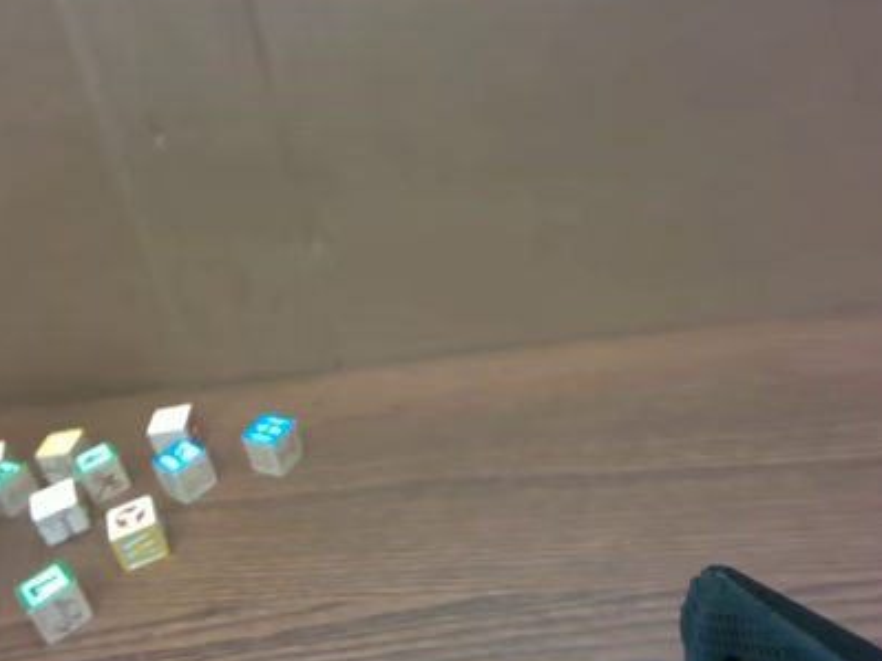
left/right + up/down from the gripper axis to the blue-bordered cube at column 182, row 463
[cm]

left by 11.4, down by 22.0

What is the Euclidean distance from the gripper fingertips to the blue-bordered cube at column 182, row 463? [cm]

42.9

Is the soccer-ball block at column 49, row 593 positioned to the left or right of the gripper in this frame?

left

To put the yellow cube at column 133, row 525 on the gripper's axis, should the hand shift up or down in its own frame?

down

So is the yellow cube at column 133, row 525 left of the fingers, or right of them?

left

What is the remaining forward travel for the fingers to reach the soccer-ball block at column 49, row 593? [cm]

24.6

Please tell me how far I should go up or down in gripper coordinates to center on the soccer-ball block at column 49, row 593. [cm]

down by 24.0

